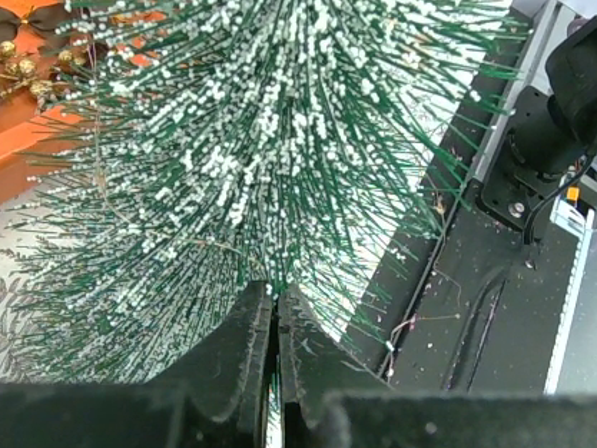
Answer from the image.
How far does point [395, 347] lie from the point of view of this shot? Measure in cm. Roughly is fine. That's 43 cm.
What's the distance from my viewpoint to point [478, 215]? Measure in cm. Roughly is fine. 52 cm.
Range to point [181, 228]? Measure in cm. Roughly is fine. 14 cm or so.
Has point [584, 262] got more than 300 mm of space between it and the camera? yes
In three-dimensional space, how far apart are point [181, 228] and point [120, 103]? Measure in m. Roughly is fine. The distance is about 0.03 m.
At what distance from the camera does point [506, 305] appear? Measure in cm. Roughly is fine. Looks like 48 cm.
